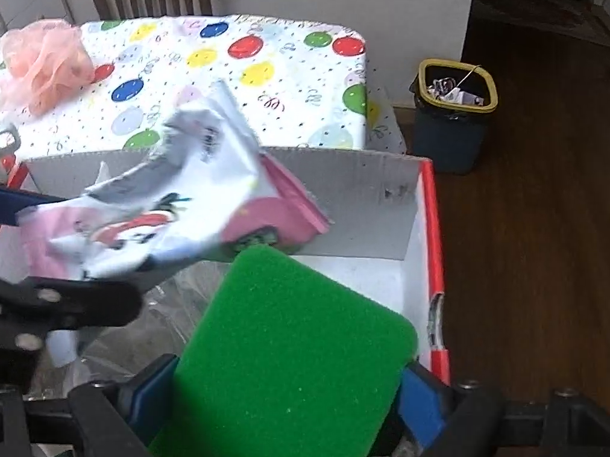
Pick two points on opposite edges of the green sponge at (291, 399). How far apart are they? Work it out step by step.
True span ≈ 6.2 cm
Opposite edges: (187, 345), (374, 443)
Span in the image = sqrt((374 - 187)^2 + (443 - 345)^2) = 211 px
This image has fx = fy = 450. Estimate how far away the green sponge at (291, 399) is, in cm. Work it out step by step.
Depth = focal length * true span / span in the image = 450 * 6.2 / 211 = 13.2 cm
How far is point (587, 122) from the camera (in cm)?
146.1
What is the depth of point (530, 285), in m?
1.105
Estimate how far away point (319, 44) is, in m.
0.499
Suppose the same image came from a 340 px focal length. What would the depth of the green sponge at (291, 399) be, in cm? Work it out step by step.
Depth = focal length * true span / span in the image = 340 * 6.2 / 211 = 10.0 cm
